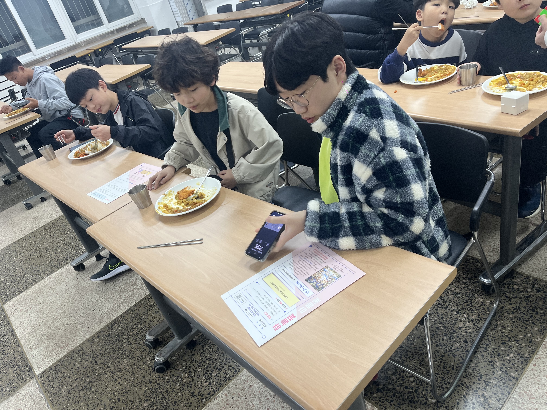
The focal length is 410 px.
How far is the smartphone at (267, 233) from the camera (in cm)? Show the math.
Edges: (283, 213), (253, 258)
Actual size across the line of sight ≈ 14.7 cm
Size in the image = √((283 - 253)² + (258 - 213)²) = 54 px
Distance = focal length · actual size / size in the image = 410 · 14.7 / 54 = 111.6 cm
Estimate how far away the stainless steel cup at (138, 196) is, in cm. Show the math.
Edges: (135, 185), (146, 207)
Actual size across the line of sight ≈ 9.3 cm
Size in the image = √((146 - 135)² + (207 - 185)²) = 25 px
Distance = focal length · actual size / size in the image = 410 · 9.3 / 25 = 152.5 cm
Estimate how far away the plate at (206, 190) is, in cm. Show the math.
Edges: (155, 210), (220, 182)
Actual size across the line of sight ≈ 25.7 cm
Size in the image = √((220 - 155)² + (210 - 182)²) = 71 px
Distance = focal length · actual size / size in the image = 410 · 25.7 / 71 = 148.4 cm
